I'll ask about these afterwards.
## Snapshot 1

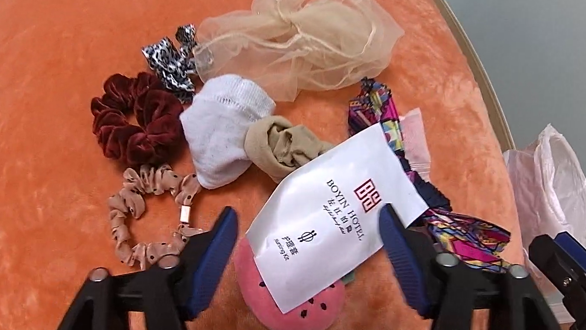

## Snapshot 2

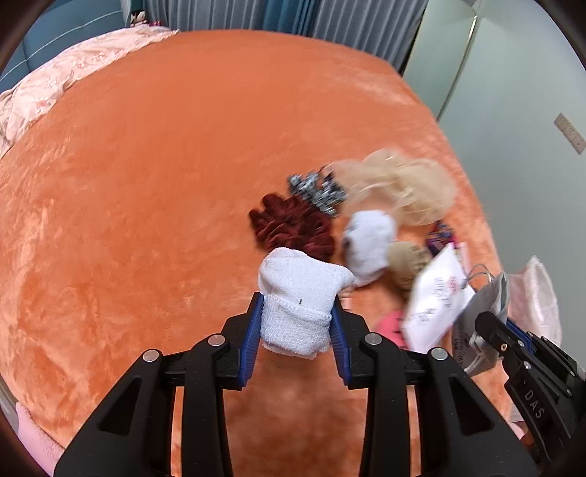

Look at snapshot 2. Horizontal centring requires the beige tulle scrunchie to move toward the left.
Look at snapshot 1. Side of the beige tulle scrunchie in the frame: left.
